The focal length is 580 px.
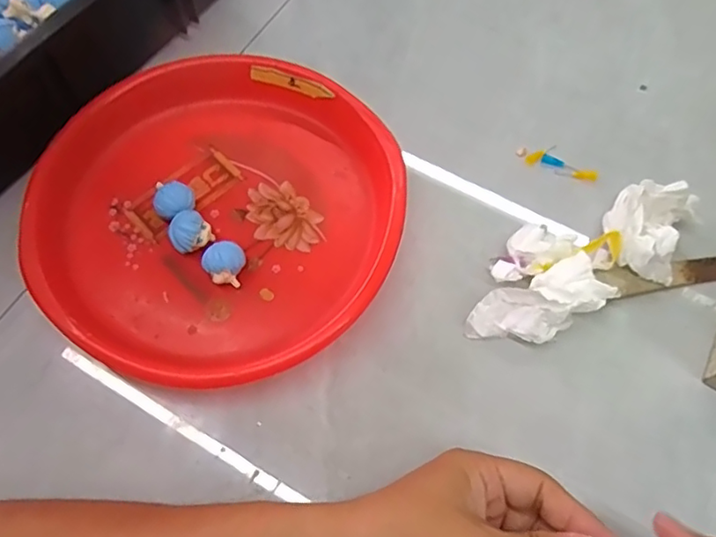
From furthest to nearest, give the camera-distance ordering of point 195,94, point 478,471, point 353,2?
point 353,2
point 195,94
point 478,471

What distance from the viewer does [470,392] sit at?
0.372 m

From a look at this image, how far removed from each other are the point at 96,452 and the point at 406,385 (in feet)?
0.643

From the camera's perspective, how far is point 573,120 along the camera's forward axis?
468mm

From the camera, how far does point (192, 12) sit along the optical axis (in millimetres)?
484

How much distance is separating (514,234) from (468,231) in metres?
0.033

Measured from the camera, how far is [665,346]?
1.256 ft

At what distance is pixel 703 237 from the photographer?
16.53 inches

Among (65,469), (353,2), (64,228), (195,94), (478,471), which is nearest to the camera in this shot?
(478,471)

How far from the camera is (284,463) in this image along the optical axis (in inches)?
13.83

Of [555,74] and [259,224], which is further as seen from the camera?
[555,74]

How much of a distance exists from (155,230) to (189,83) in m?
0.121

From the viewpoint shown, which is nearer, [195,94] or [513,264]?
[513,264]

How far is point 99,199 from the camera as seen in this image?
422 millimetres

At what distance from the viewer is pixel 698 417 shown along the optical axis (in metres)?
0.364

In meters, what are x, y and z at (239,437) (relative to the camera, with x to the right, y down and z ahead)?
(-0.074, 0.105, 0.359)

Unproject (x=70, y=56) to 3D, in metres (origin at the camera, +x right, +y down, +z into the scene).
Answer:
(-0.200, -0.147, 0.399)

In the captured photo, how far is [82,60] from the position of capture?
410 millimetres

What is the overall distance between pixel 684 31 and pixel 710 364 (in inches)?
12.09

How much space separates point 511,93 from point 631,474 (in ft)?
0.982

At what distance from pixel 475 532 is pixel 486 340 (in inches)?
5.77

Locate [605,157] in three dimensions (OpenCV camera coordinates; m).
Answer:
(0.194, -0.087, 0.454)

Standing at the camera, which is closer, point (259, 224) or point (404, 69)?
point (259, 224)
